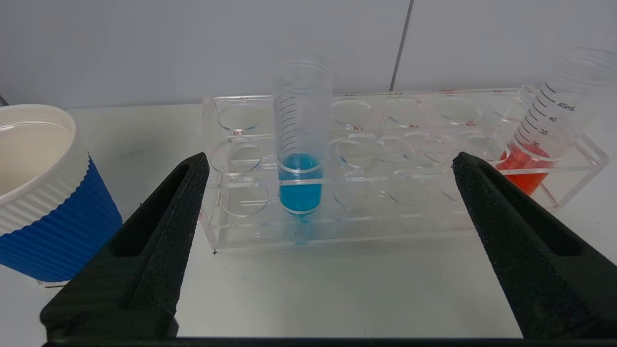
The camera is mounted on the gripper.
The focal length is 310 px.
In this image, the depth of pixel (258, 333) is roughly 18.8 cm.
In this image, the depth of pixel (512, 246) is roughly 8.4 cm.
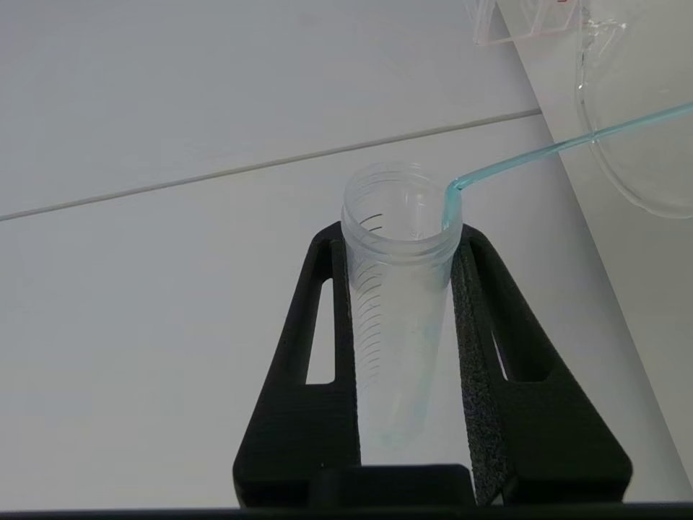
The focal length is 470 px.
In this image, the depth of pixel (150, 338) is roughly 40.3 cm.
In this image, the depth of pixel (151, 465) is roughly 36.5 cm.
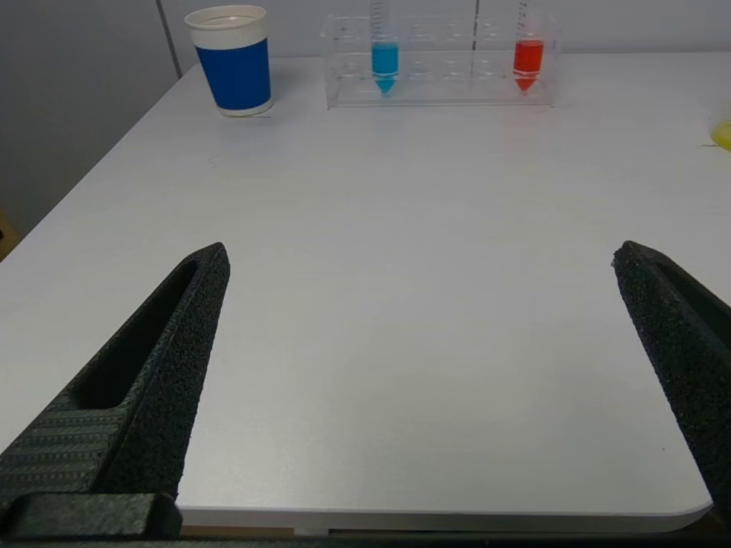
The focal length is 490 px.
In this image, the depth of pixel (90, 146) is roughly 83.4 cm.
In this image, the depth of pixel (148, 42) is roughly 70.6 cm.
